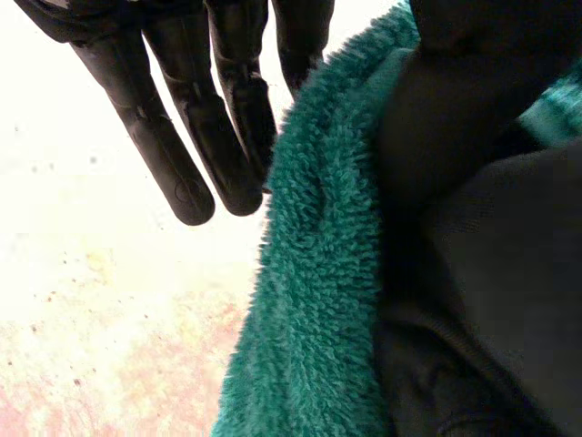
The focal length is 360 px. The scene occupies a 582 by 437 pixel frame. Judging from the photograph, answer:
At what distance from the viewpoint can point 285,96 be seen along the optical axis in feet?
2.051

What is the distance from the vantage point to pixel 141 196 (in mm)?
537

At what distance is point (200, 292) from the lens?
0.490 meters

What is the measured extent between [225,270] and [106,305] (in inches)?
6.45

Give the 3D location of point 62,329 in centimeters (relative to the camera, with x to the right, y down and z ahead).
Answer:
(-30.0, 14.0, 46.2)

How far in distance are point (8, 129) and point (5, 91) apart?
0.248ft

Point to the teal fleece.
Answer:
[309,300]

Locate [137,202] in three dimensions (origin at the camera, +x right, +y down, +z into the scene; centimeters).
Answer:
(-23.1, -2.8, 53.3)

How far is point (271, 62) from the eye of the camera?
2.138 feet

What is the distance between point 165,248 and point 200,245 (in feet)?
0.165

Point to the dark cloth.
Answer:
[491,273]

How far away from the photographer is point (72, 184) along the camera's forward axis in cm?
53.5

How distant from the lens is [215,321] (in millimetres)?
476

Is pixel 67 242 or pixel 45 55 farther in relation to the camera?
pixel 45 55

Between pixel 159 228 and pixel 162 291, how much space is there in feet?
0.304

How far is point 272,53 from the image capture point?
659 mm

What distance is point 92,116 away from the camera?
1.901 ft

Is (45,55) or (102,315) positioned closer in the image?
(102,315)
